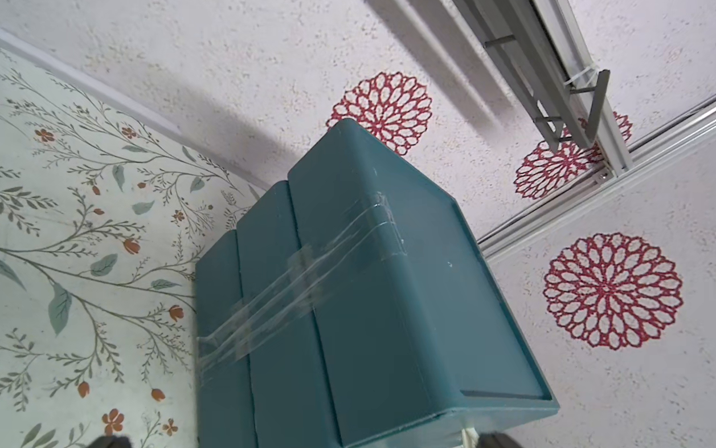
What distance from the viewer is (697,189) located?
0.732 meters

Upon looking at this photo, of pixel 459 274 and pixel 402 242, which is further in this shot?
pixel 459 274

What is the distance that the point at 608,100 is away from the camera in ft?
2.253

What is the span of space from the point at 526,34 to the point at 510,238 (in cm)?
56.4

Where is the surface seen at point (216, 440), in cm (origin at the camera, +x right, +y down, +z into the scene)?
(-11.1, 15.8, 28.0)

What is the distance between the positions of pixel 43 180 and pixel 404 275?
0.319 meters

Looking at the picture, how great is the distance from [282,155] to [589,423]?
694mm

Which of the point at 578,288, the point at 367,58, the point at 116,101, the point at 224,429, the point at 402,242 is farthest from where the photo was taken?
the point at 578,288

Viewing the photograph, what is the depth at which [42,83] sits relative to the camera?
0.361 metres

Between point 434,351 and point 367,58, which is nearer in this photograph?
point 434,351

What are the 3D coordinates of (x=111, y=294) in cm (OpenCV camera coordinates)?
(-21.2, 5.7, 30.3)

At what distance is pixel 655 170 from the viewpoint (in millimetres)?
777

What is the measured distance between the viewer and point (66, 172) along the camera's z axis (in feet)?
1.078

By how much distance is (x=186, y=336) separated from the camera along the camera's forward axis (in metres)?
0.338

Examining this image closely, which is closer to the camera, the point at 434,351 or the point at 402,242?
the point at 434,351

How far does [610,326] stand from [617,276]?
0.089 meters

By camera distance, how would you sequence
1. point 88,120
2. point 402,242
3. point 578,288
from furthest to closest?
point 578,288
point 88,120
point 402,242

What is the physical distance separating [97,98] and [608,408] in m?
0.901

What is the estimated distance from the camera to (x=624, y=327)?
0.735m

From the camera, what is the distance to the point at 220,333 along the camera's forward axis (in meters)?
0.315

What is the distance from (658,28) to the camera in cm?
60.5

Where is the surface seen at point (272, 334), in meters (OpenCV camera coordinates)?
(-0.065, 0.078, 0.277)

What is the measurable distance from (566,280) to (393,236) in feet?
2.287
